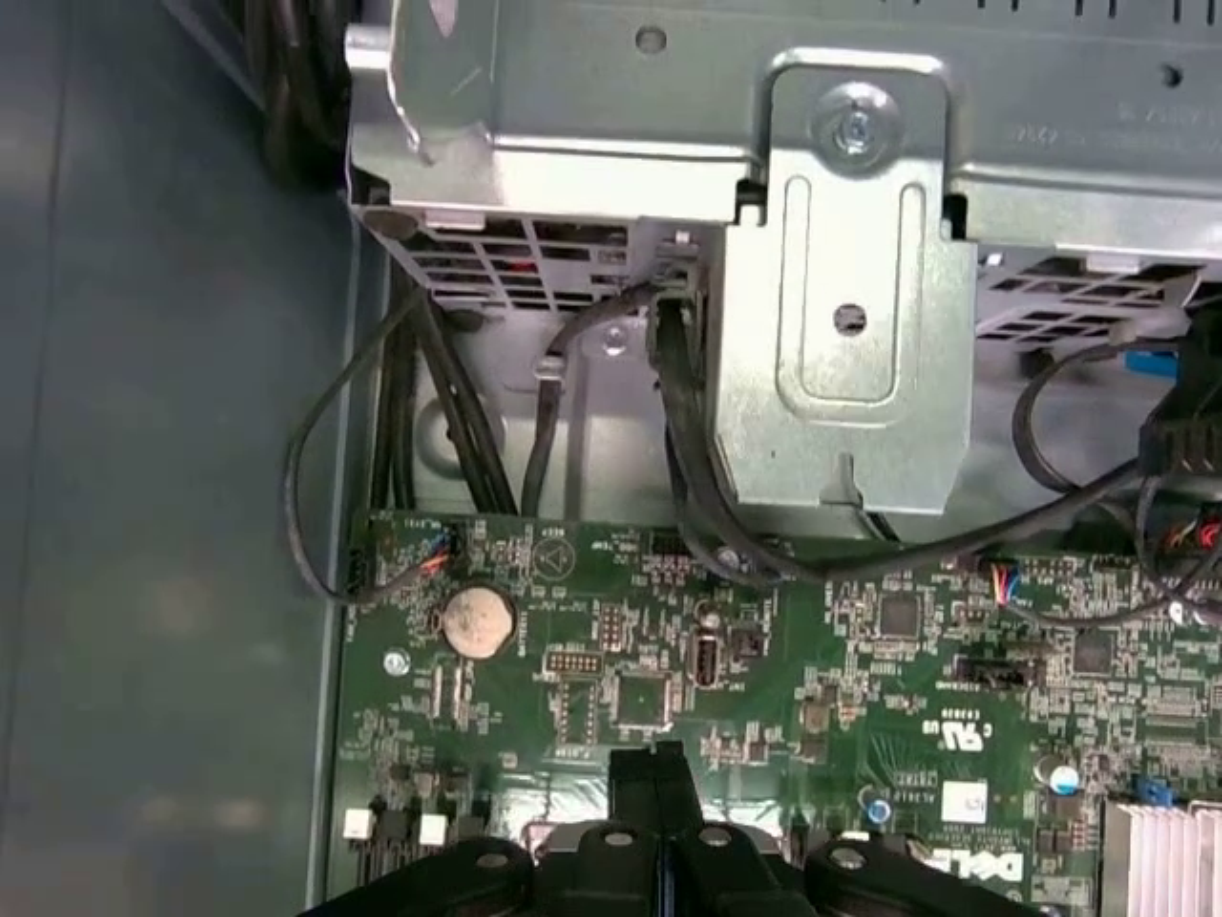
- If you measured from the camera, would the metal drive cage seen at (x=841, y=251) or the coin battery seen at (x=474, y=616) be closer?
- the metal drive cage
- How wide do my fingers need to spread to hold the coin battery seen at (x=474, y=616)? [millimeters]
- 21 mm
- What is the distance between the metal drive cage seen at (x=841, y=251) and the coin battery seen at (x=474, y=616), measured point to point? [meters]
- 0.138 m
